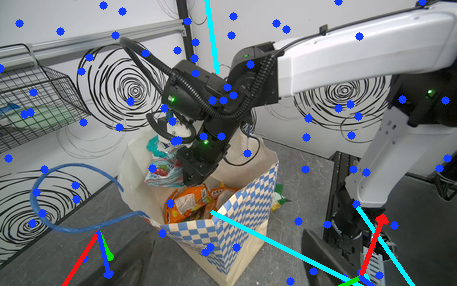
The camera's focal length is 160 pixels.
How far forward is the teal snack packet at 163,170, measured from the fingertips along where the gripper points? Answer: 194 millimetres
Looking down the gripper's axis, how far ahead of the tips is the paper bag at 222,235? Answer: 95 millimetres
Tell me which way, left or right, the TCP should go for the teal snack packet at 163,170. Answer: left
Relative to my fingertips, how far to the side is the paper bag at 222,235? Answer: 4 millimetres left
